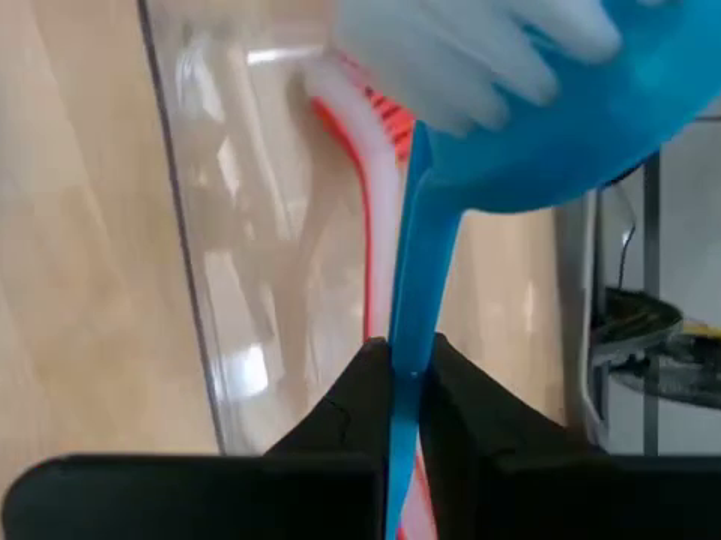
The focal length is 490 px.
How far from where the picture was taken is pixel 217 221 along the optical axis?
228mm

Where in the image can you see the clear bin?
[227, 225]

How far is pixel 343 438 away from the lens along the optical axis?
0.202ft

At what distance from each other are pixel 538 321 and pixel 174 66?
250 mm

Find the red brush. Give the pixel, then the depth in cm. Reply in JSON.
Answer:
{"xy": [370, 165], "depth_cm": 21.6}

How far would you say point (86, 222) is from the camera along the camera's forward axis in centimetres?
20.8

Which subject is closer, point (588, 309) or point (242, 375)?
point (242, 375)

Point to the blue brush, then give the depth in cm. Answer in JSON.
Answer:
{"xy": [524, 111], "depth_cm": 6.0}

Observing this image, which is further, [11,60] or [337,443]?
[11,60]

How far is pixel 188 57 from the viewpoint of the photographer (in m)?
0.212

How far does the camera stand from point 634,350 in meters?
0.308

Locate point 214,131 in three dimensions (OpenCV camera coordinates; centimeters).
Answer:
(-6.7, -6.4, 22.1)

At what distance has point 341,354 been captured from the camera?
26.4 centimetres

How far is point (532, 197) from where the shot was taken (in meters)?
0.064

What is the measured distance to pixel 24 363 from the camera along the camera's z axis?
20.8 centimetres

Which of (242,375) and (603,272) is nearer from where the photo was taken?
(242,375)

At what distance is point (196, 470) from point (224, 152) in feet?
0.686

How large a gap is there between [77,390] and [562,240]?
27.7cm

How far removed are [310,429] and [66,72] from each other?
20.3 cm

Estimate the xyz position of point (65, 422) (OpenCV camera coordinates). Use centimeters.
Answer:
(-13.7, 7.1, 21.8)
